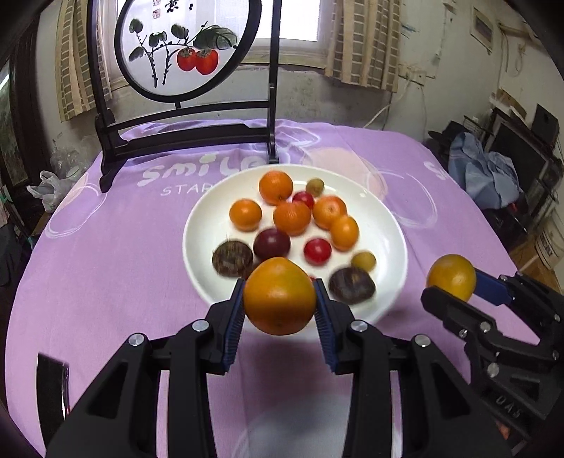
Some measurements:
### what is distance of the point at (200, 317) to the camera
About 19.3 cm.

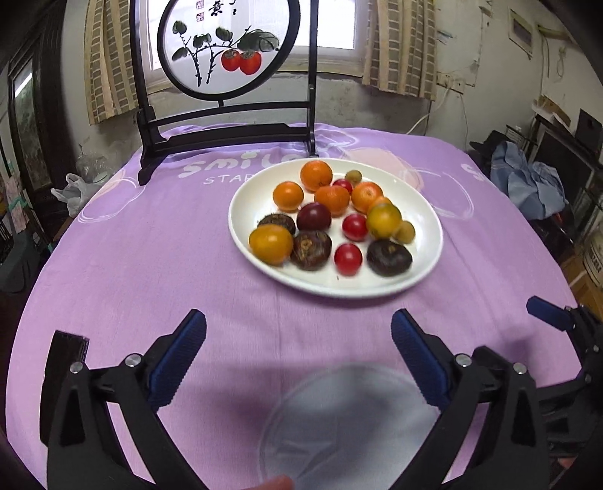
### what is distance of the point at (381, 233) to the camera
About 22.6 cm.

